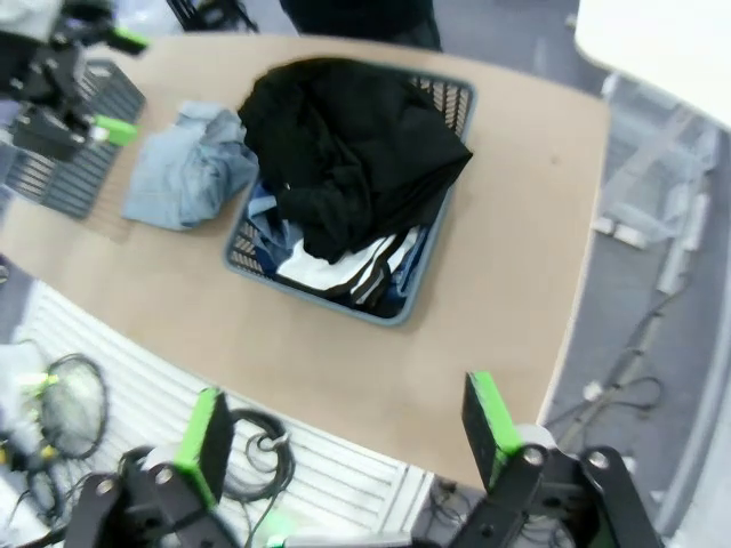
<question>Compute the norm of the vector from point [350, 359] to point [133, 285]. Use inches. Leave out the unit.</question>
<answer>15.2</answer>
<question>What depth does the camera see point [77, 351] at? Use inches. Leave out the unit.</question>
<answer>30.7</answer>
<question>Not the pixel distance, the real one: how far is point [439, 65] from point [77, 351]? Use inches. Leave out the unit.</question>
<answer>37.0</answer>
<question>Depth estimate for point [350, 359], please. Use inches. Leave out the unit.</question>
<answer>21.0</answer>
